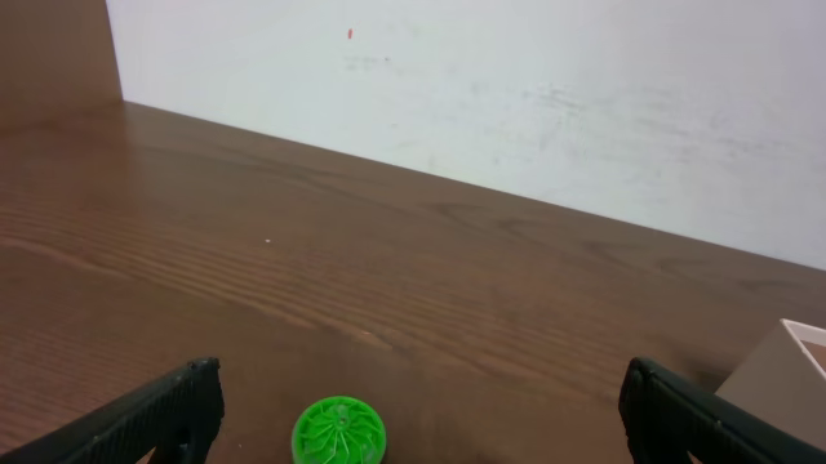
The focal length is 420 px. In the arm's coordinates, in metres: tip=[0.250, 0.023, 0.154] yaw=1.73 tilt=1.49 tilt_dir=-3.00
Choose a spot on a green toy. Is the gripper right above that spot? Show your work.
Green toy: at (340, 436)
Spot straight below the gripper: below the picture
Offset right in the picture: about -0.015 m
Offset up in the picture: about 0.072 m
Picture right, in the arm's axes = (cos(yaw), sin(yaw)) = (cos(1.73), sin(1.73)) = (-0.159, 0.987)
Picture up, in the arm's axes = (-sin(yaw), cos(yaw)) = (-0.987, -0.159)
Move = offset right * picture right + offset up * picture up = -0.015 * (-0.159, 0.987) + 0.072 * (-0.987, -0.159) = (-0.069, -0.026) m
Target = tip + move = (0.250, 0.023) + (-0.069, -0.026) = (0.181, -0.003) m
Distance to move = sqrt((-0.069)^2 + (-0.026)^2) = 0.074 m
Lined up (within 0.02 m)? 0.074 >= 0.02, so no
